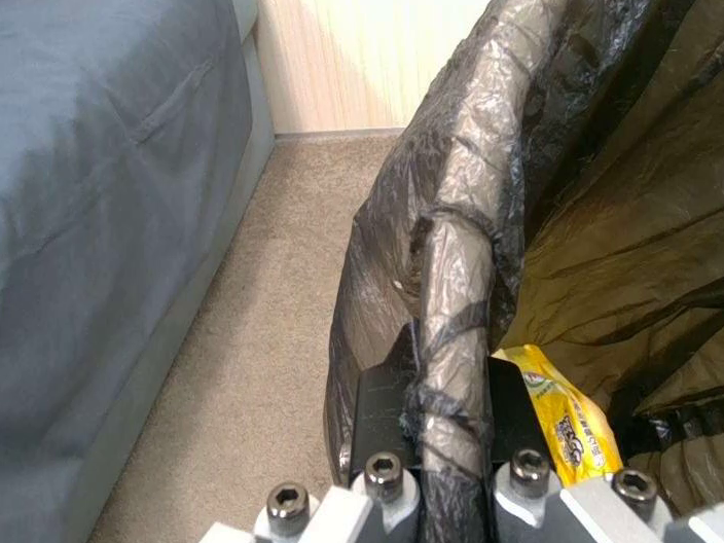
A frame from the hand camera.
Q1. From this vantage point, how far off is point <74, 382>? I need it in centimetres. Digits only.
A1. 45.9

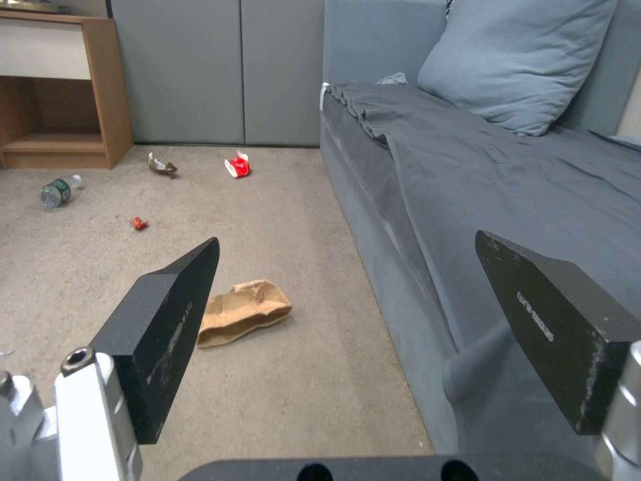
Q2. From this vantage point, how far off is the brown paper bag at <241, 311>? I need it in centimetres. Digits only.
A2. 74.4

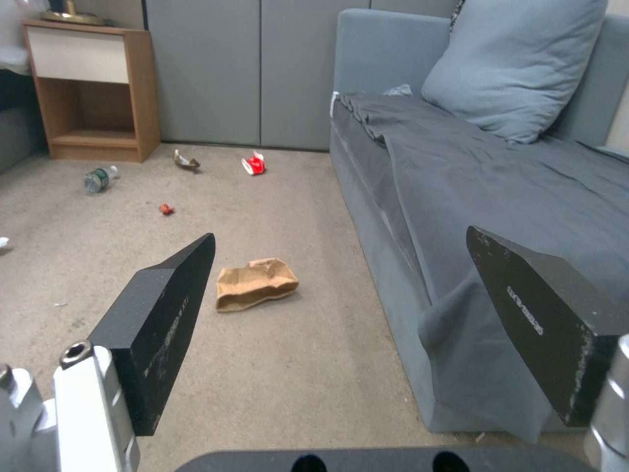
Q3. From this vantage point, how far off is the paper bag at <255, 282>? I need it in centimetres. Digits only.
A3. 84.2

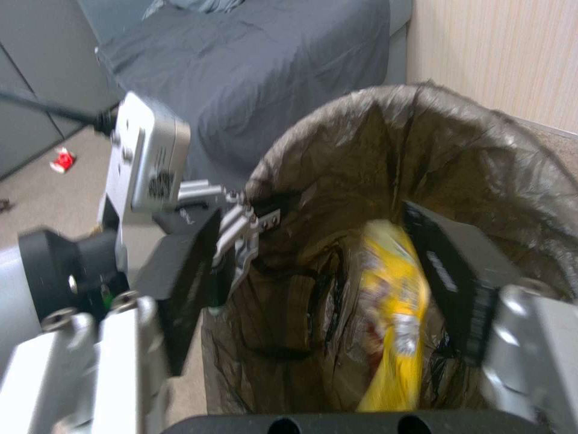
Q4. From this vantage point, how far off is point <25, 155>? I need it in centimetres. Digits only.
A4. 148.9

